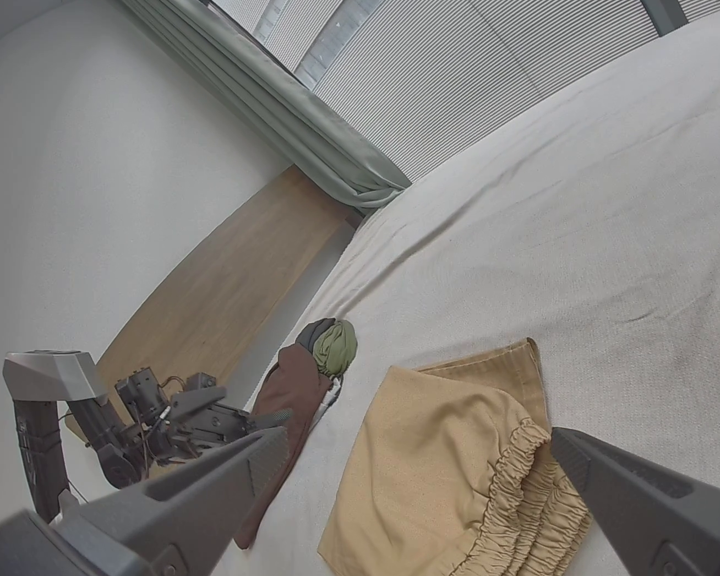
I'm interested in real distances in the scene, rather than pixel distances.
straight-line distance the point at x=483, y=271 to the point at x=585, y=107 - 21.2 inches
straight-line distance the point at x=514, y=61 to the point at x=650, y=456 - 48.9 inches
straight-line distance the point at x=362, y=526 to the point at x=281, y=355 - 20.6 inches
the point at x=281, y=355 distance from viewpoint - 27.3 inches
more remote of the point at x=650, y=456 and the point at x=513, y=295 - the point at x=513, y=295
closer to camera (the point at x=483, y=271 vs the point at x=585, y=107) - the point at x=483, y=271
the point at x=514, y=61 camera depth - 31.0 inches
